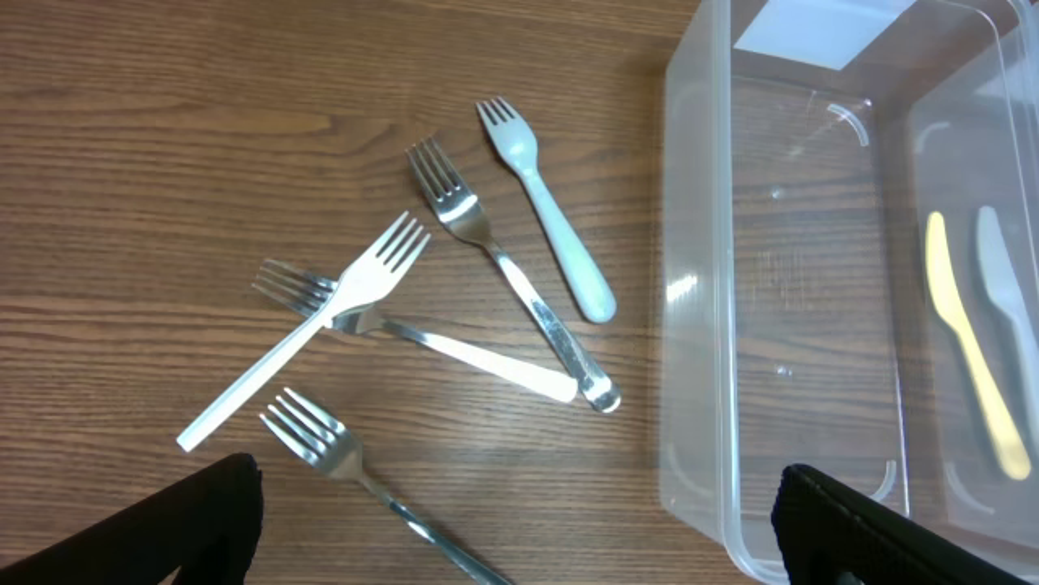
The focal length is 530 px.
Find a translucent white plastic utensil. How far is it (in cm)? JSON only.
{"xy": [994, 259], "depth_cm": 30.3}
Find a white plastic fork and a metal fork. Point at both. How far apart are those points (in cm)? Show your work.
White plastic fork: pixel (510, 132), depth ≈ 32.7 cm
Metal fork: pixel (456, 205), depth ≈ 31.5 cm
Difference in the image plane ≈ 5.7 cm
Depth difference = 32.7 - 31.5 = 1.2 cm
Straight-line distance = sqrt(difference in the image plane^2 + depth difference^2) = sqrt(5.7^2 + 1.2^2) = 5.8 cm
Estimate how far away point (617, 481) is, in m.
0.30
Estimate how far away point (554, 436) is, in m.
0.30
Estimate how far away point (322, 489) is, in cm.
27.5
